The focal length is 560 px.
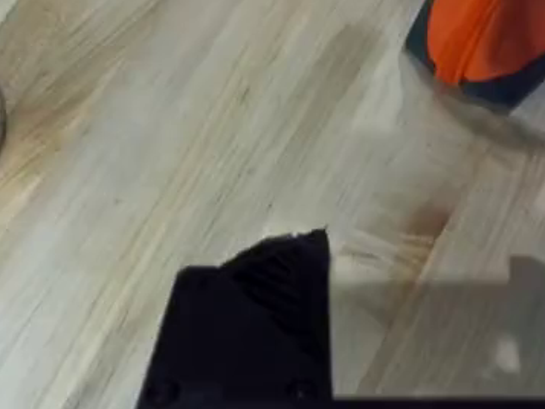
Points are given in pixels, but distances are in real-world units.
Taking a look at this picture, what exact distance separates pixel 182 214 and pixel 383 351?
142mm

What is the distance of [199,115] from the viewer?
1.157 feet

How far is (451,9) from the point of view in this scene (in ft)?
0.895

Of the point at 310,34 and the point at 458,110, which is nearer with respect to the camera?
the point at 458,110

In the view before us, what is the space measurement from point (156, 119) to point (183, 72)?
35 millimetres

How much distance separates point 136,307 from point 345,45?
0.665ft

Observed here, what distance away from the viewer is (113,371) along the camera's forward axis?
1.068ft

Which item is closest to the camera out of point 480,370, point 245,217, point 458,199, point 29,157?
point 480,370

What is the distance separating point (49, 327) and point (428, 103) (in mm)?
259

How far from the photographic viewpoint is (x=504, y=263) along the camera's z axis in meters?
0.299

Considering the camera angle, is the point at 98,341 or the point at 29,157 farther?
the point at 29,157

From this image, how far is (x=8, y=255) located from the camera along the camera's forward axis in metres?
0.353

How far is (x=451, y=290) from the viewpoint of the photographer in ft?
0.988

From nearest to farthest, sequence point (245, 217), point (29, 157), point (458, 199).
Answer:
point (458, 199) → point (245, 217) → point (29, 157)

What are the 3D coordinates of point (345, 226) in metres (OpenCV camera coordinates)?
(0.043, 0.013, 0.320)

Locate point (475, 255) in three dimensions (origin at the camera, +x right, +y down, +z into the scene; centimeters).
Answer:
(11.5, 2.9, 30.3)

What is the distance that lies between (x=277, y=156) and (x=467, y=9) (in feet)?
0.445

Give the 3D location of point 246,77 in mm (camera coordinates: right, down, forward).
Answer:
(-16, -80, 353)

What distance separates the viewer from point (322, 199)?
1.071 feet

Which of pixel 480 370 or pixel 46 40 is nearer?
pixel 480 370

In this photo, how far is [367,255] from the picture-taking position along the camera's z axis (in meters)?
0.314

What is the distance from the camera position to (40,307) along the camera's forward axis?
0.342 metres

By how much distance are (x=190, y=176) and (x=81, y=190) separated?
0.068 meters
